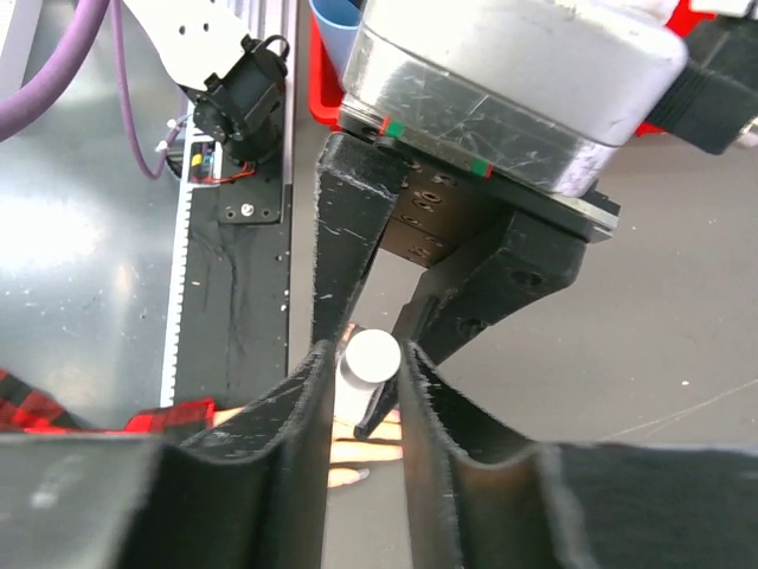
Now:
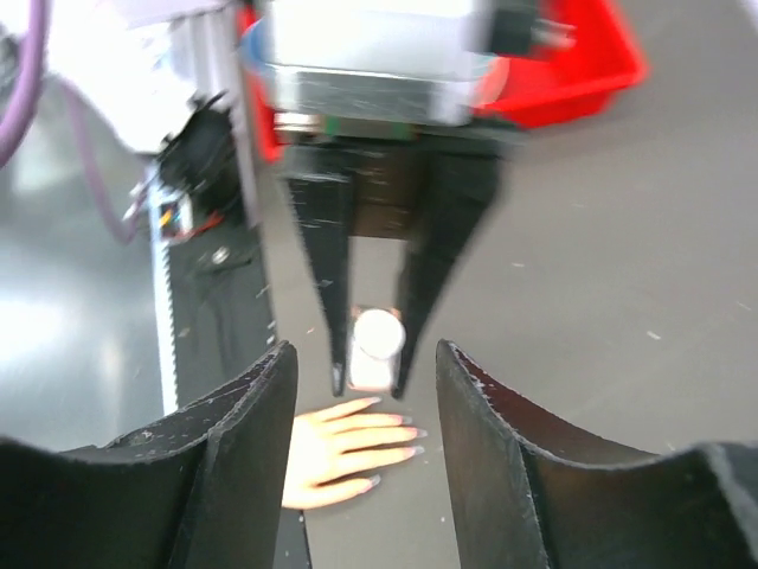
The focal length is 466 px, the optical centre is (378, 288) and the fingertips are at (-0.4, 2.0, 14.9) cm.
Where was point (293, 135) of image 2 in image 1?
[348, 121]
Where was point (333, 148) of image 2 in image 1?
[390, 155]
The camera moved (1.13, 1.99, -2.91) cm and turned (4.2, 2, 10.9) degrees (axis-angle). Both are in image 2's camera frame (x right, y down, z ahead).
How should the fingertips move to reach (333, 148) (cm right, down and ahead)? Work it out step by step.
Same point in image 1: (390, 155)
Lens distortion: small
Corrected for the turn = (390, 155) rotated by (-4.2, -2, -10.9) degrees = (352, 193)
Disparity in y = 193 - 148 = 45 px
Pixels from centre = 193 - 288 = -95 px
Depth = (focal length * move down - pixels from centre * move ahead) / disparity = (466 * 1.99 - (-95) * (-2.91)) / 45 = (927.34 - 276.45) / 45 = 650.89 / 45 = 14.5 cm
Right of the camera = (x - centre x) * depth / focal length = (333 - 378) * 14.5 / 466 = -1.4 cm
Down from the camera = (y - centre y) * depth / focal length = (148 - 288) * 14.5 / 466 = -4.4 cm
From the fingertips = (right, down, depth) - fingertips = (-1.4, -4.4, 14.5) - (-0.4, 2.0, 14.9) = (-1.0, -6.4, -0.4) cm
Between the fingers? no
